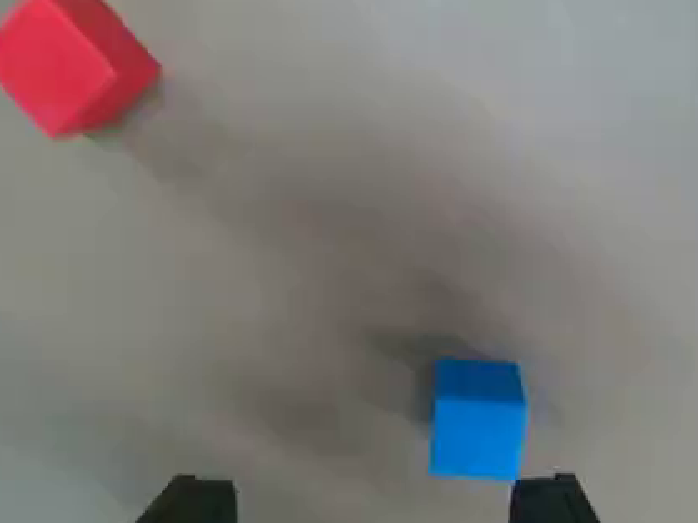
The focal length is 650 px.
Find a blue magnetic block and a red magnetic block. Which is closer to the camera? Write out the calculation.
Blue magnetic block: pixel (477, 415), depth ≈ 24.5 cm
Red magnetic block: pixel (65, 57), depth ≈ 20.2 cm
Depths: 20.2 < 24.5
Closer to the camera: red magnetic block
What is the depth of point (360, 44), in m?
0.237
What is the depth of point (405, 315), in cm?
27.2
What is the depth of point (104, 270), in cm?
27.1
